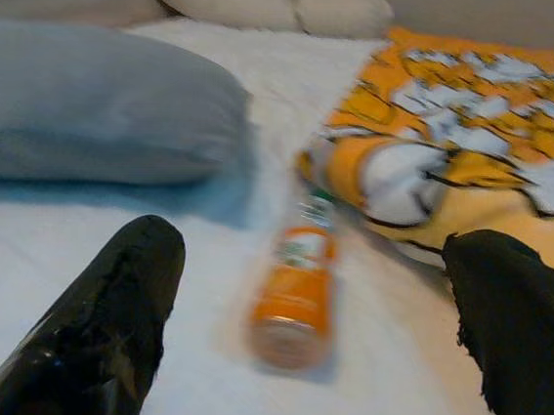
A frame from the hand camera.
Please determine how far apart pixel <394, 30> and the bottle at <295, 287> are. In centimetres, please. Round it.
Answer: 96 centimeters
Estimate the distance that separates pixel <52, 231> and pixel <320, 11>. In centimetres, please. Round it.
Answer: 91 centimeters
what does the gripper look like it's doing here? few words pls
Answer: reaching to grab an orange bottle
What is the distance between the camera and pixel <394, 30>? In centimetres, please. Round it.
Answer: 103 centimeters
How far off is the bottle at <295, 287> from whoever took this picture? In centimetres, please. Round it.
Answer: 27 centimeters
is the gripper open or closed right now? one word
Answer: open
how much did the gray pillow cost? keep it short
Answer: can't tell from a photo
